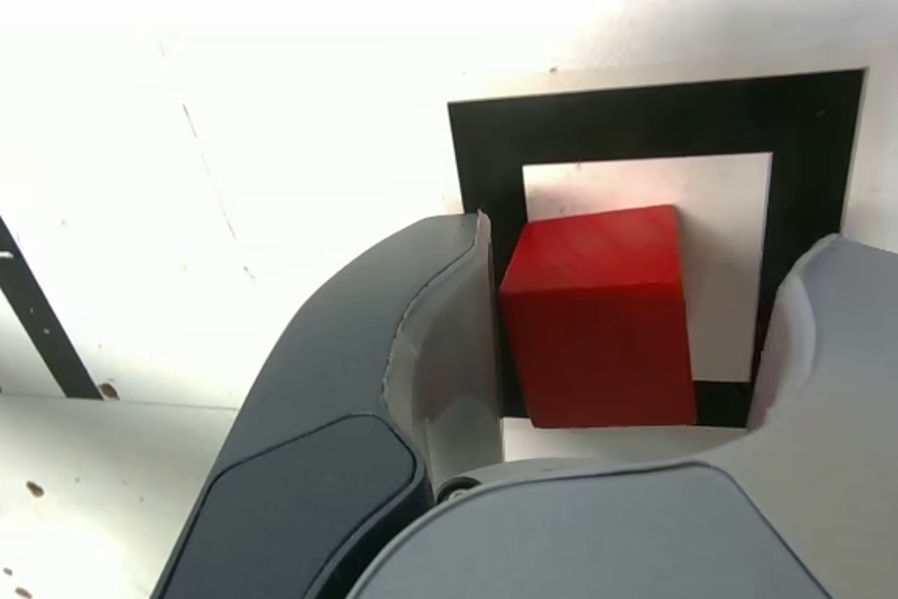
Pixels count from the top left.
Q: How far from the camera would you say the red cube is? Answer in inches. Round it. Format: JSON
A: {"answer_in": 5}
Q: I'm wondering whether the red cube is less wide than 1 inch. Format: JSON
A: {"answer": false}
